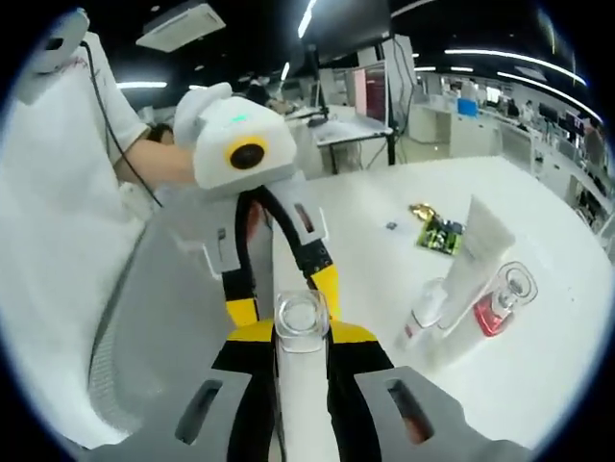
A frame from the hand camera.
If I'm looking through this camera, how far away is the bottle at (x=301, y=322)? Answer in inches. Around 3.9 inches.
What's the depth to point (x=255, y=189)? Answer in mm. Point (x=255, y=189) sits about 161 millimetres away.
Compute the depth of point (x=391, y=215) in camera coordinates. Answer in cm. It's 43.8 centimetres away.
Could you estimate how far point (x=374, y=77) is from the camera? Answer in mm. Maybe 517 millimetres.
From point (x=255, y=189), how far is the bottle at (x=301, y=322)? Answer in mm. approx 110 millimetres
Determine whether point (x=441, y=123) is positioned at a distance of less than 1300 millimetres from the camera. No.
